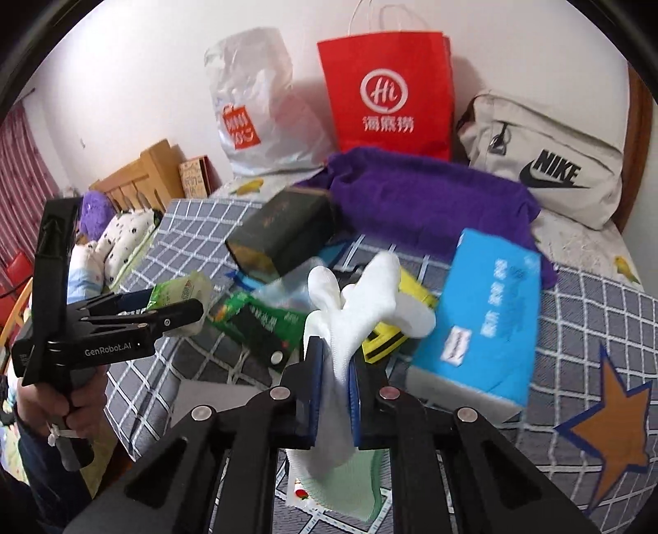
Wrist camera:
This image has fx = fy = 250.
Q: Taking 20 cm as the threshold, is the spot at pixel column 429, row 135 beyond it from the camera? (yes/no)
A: yes
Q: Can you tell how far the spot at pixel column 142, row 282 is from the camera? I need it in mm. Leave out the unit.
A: 337
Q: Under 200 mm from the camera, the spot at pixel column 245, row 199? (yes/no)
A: no
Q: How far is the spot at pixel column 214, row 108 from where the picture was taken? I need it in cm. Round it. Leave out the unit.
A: 40
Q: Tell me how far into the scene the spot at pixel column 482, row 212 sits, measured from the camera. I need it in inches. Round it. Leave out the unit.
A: 13
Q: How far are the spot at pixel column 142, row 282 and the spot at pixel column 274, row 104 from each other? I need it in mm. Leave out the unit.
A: 391
